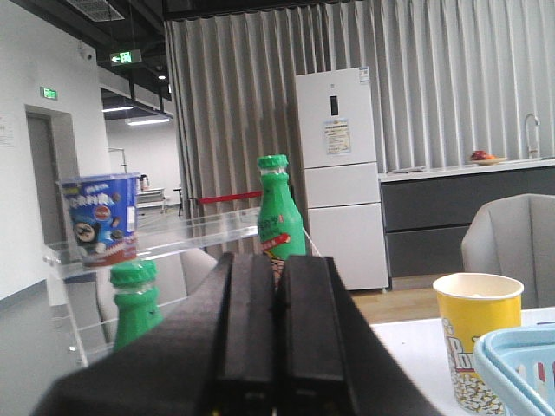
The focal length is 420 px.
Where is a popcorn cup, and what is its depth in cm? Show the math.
Position in the image: (101, 201)
Edge pixels: (99, 175), (106, 265)
Size in the image = √((106 - 99)² + (265 - 175)²) = 90 px
Real size ≈ 10.9 cm
Depth = focal length × real size / size in the image = 420 × 10.9 / 90 = 50.9 cm
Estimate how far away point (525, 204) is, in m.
1.740
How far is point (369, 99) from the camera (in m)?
3.650
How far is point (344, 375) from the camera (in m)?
0.071
